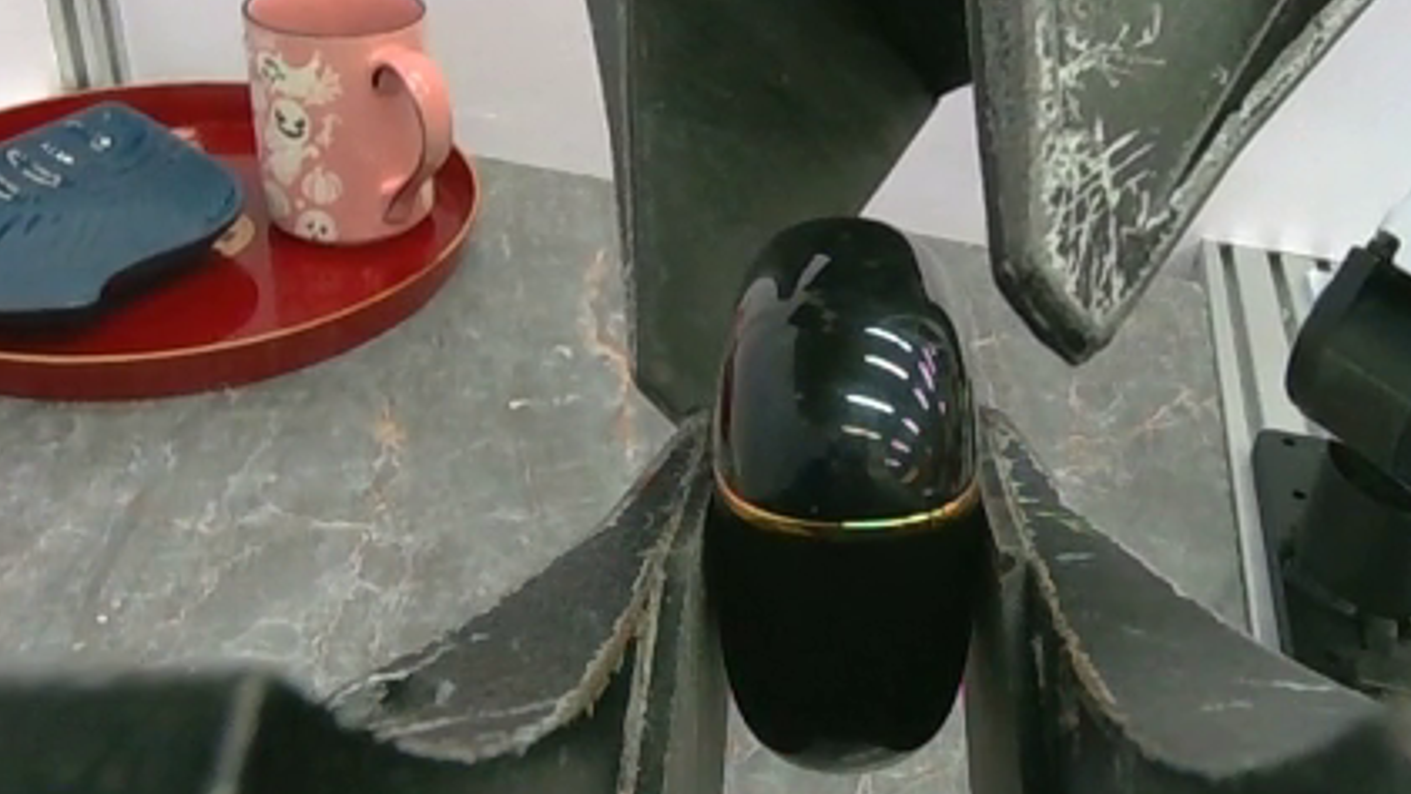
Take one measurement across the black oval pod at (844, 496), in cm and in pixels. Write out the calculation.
Real span ~ 5.0 cm
Edge pixels: (844, 219), (844, 768)
Span in the image = 768 - 219 = 549 px
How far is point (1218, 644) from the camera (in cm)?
8.7
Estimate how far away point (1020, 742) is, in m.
0.085
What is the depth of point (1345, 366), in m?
0.470
